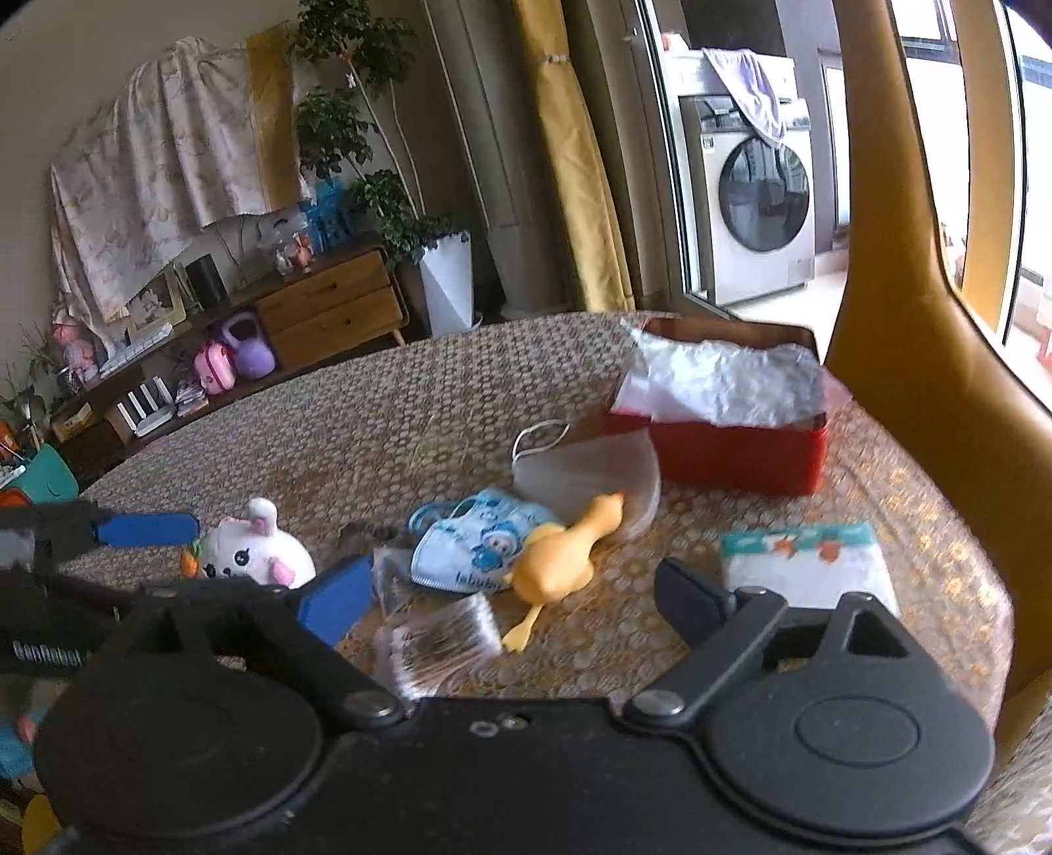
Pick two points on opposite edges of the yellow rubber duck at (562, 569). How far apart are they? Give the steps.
Physical size ≈ 5.1 cm
Endpoints: (523, 549), (588, 583)
Size in the image = √((588 - 523)² + (583 - 549)²) = 73 px
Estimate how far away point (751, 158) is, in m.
1.388
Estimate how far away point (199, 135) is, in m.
1.281
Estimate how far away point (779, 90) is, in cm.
128.4
